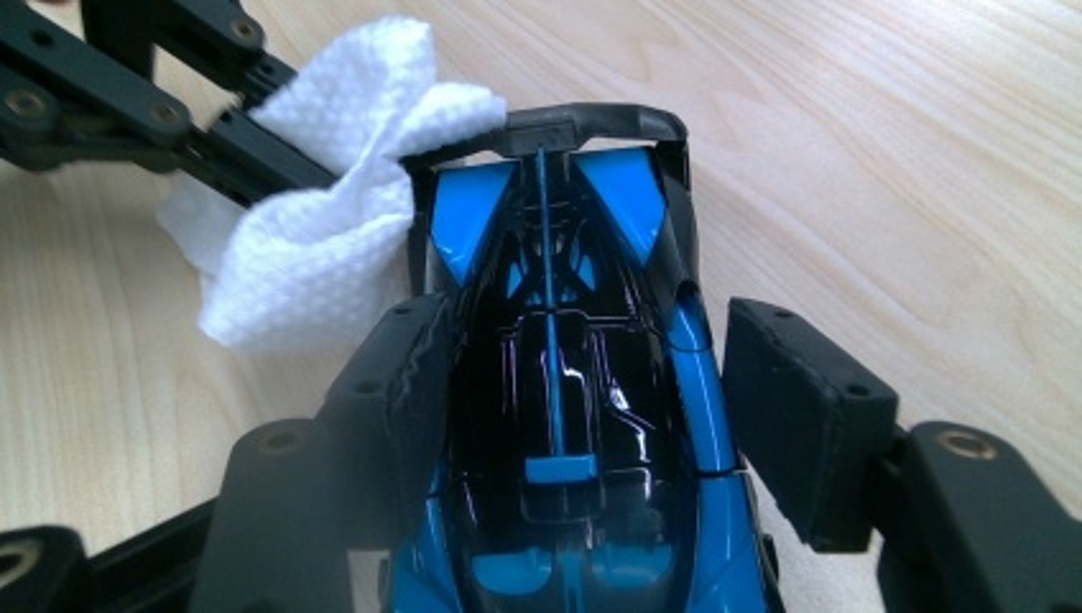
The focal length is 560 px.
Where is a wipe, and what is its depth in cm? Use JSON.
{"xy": [299, 261], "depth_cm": 11.1}
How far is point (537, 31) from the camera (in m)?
0.211
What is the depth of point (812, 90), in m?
0.180
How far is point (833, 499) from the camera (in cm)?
7.0
